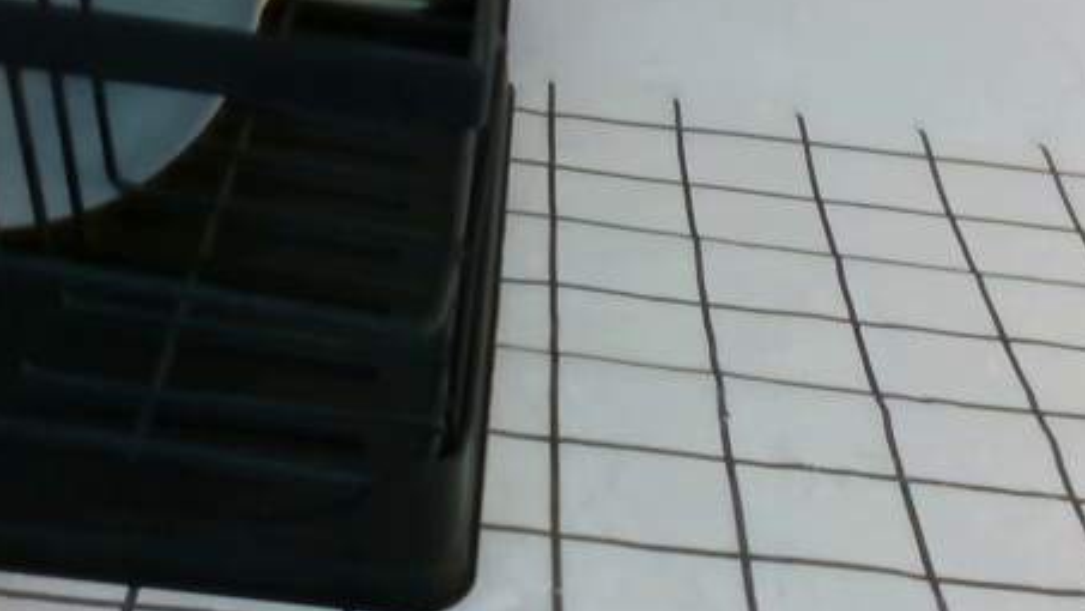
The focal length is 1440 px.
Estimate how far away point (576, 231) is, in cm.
53.1
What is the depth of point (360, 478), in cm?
35.9
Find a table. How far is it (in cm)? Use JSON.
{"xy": [837, 504], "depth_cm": 42.9}
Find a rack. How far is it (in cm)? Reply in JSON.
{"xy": [238, 386], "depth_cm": 39.2}
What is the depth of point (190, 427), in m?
0.373
